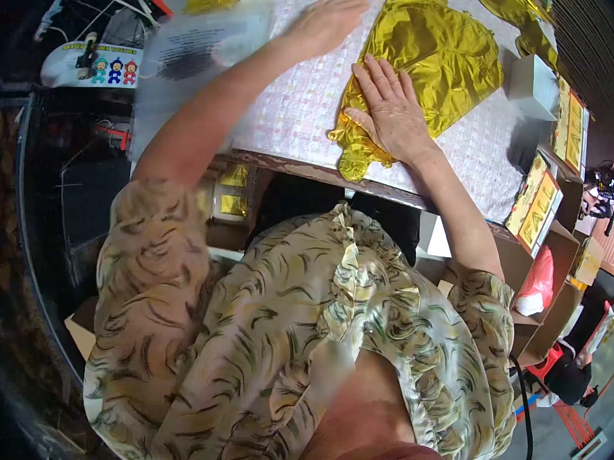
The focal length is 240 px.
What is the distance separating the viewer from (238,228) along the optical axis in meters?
1.100

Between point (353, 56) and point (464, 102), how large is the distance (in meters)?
0.208

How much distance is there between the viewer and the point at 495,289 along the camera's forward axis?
250 mm

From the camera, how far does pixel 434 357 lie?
0.167m

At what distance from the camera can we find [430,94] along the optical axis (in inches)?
12.09

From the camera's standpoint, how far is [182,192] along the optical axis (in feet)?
0.663

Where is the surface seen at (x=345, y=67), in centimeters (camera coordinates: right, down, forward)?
(5.5, -25.5, 30.3)

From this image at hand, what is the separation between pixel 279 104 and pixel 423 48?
276 mm

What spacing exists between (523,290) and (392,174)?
913 millimetres

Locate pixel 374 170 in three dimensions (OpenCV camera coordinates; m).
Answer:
(0.101, -0.090, 0.342)

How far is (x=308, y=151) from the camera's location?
1.103 feet

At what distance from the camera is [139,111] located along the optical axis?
0.292m

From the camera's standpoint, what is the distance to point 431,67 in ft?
0.949

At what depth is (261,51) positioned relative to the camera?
22.9 centimetres

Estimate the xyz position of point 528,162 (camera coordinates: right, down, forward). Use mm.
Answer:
(452, -141, 309)
